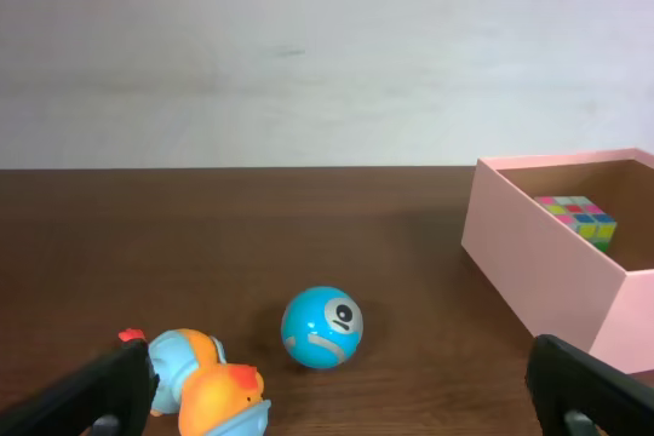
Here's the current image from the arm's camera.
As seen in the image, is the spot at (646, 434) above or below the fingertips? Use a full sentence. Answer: The spot at (646, 434) appears below the fingertips in the image.
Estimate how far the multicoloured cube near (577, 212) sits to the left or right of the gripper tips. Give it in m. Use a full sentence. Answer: The left/right displacement of the multicoloured cube near (577, 212) relative to the tool tip is 0.227 m right.
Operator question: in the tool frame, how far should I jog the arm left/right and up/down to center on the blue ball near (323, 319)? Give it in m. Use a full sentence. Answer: To center the blue ball near (323, 319) on the tool axis, the gripper moves 0.013 m left and 0.102 m down.
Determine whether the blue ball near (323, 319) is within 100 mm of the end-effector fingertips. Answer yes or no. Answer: no
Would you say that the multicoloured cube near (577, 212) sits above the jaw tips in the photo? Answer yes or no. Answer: Yes.
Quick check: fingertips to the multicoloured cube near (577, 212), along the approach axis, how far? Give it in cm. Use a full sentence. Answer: The along-axis distance from the fingertips to the multicoloured cube near (577, 212) works out to 27.5 cm.
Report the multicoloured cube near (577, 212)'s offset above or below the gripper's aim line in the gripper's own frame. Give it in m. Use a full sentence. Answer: In the gripper frame, the vertical correction needed to align with the multicoloured cube near (577, 212) is 0.090 m down.
